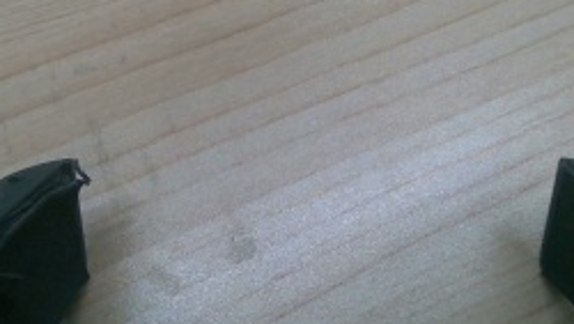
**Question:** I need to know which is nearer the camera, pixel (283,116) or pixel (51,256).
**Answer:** pixel (51,256)

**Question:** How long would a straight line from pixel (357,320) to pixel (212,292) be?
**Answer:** approximately 2.9 centimetres

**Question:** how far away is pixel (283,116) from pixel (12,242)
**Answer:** approximately 6.6 centimetres

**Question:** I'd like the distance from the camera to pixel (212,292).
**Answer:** approximately 10.0 centimetres

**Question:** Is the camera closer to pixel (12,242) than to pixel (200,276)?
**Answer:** yes

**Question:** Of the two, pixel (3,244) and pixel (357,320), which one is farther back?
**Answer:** pixel (357,320)

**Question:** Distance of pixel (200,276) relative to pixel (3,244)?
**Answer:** approximately 4.3 centimetres

